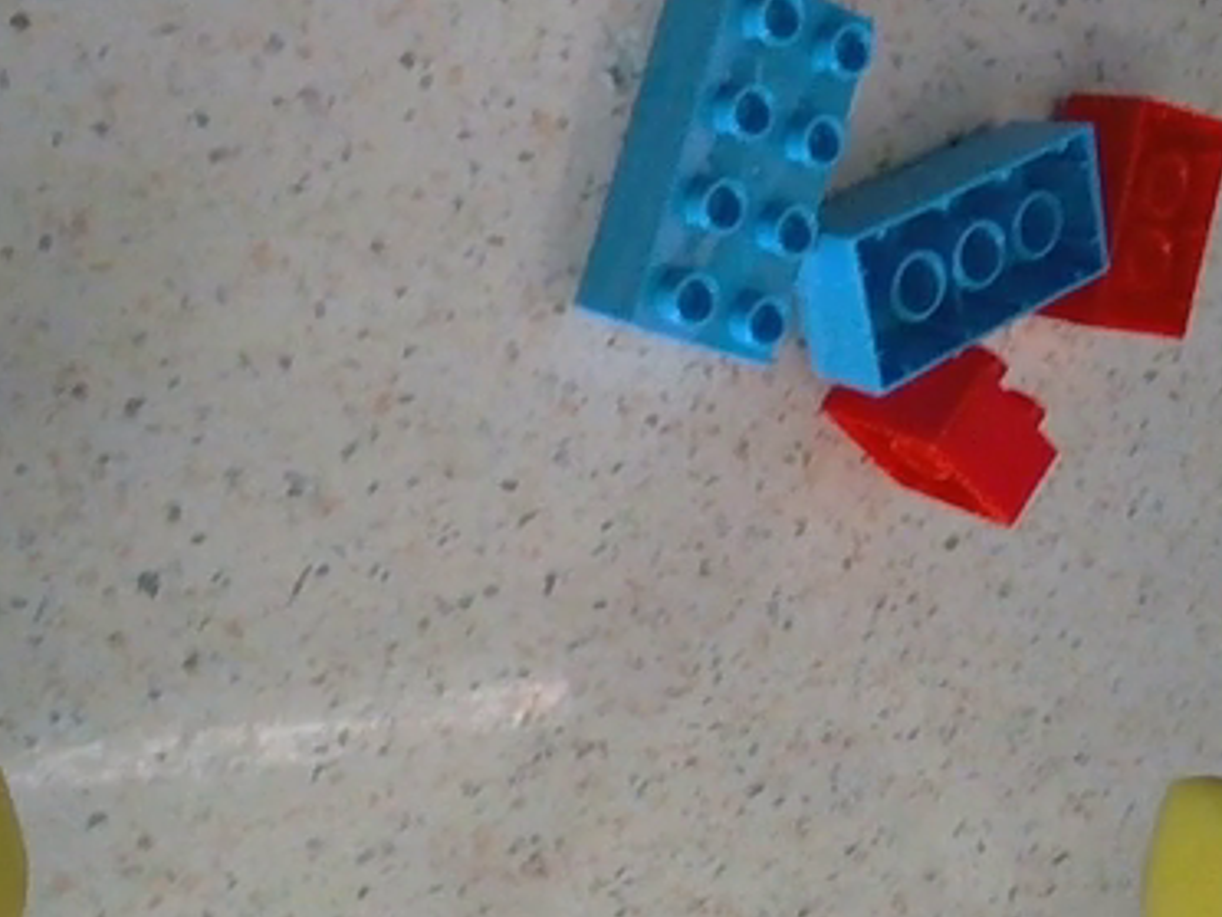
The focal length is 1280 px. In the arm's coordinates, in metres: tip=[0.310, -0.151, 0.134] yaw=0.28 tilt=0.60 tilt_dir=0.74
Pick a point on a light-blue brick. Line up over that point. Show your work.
Light-blue brick: pixel (727, 159)
Where the gripper would land: (165, 442)
Offset right in the image ~ 0.090 m
Offset up in the image ~ 0.041 m
Image right, in the arm's axes = (cos(yaw), sin(yaw)) = (cos(0.28), sin(0.28)) = (0.961, 0.276)
Image up, in the arm's axes = (-sin(yaw), cos(yaw)) = (-0.276, 0.961)
Move = offset right * image right + offset up * image up = 0.090 * (0.961, 0.276) + 0.041 * (-0.276, 0.961) = (0.075, 0.064) m
Target = tip + move = (0.310, -0.151) + (0.075, 0.064) = (0.385, -0.087) m
Length of the move = sqrt(0.075**2 + 0.064**2) = 0.099 m
Lined up to begin with (within 0.02 m)? 0.099 >= 0.02, so no
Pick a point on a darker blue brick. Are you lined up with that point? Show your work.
Darker blue brick: pixel (957, 258)
Where the gripper would land: (165, 442)
Offset right in the image ~ 0.140 m
Offset up in the image ~ 0.022 m
Image right, in the arm's axes = (cos(yaw), sin(yaw)) = (cos(0.28), sin(0.28)) = (0.961, 0.276)
Image up, in the arm's axes = (-sin(yaw), cos(yaw)) = (-0.276, 0.961)
Move = offset right * image right + offset up * image up = 0.140 * (0.961, 0.276) + 0.022 * (-0.276, 0.961) = (0.128, 0.060) m
Target = tip + move = (0.310, -0.151) + (0.128, 0.060) = (0.438, -0.091) m
Length of the move = sqrt(0.128**2 + 0.060**2) = 0.141 m
Lined up (within 0.02 m)? 0.141 >= 0.02, so no
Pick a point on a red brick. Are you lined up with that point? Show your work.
Red brick: pixel (947, 432)
Where the gripper would land: (165, 442)
Offset right in the image ~ 0.134 m
Offset up in the image ~ -0.009 m
Image right, in the arm's axes = (cos(yaw), sin(yaw)) = (cos(0.28), sin(0.28)) = (0.961, 0.276)
Image up, in the arm's axes = (-sin(yaw), cos(yaw)) = (-0.276, 0.961)
Move = offset right * image right + offset up * image up = 0.134 * (0.961, 0.276) + (-0.009) * (-0.276, 0.961) = (0.131, 0.028) m
Target = tip + move = (0.310, -0.151) + (0.131, 0.028) = (0.441, -0.123) m
Length of the move = sqrt(0.131**2 + 0.028**2) = 0.134 m
Lined up (within 0.02 m)? 0.134 >= 0.02, so no
